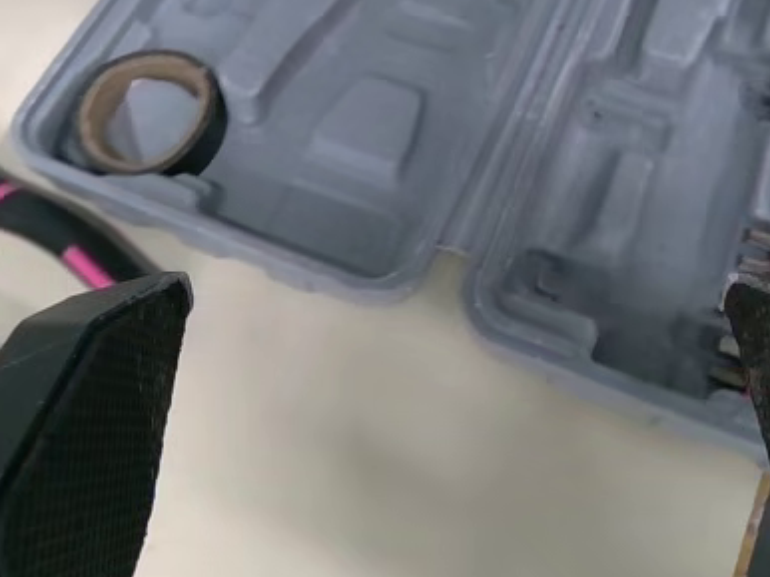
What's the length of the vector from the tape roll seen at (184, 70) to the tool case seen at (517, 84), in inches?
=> Around 3.7in.
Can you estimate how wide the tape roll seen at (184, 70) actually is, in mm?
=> 41mm
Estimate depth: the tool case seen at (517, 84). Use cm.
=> Its depth is about 20.9cm.
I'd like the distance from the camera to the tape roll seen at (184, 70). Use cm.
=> That's 22.2cm.
